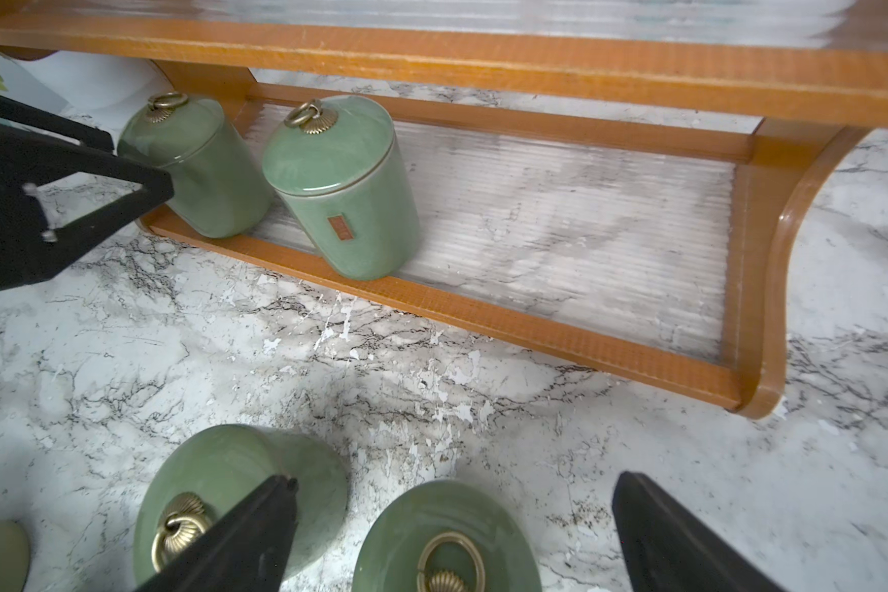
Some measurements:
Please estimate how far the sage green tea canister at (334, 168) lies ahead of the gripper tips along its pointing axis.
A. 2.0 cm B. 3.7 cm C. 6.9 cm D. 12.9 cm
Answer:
D.
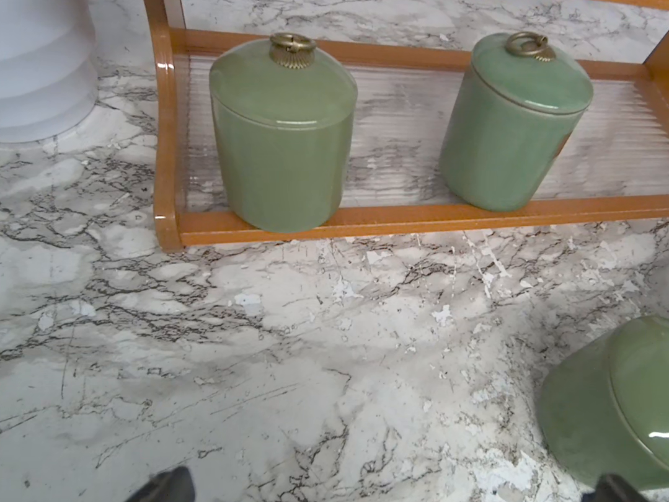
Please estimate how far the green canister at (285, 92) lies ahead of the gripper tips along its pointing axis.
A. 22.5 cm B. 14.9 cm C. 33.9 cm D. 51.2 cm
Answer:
B.
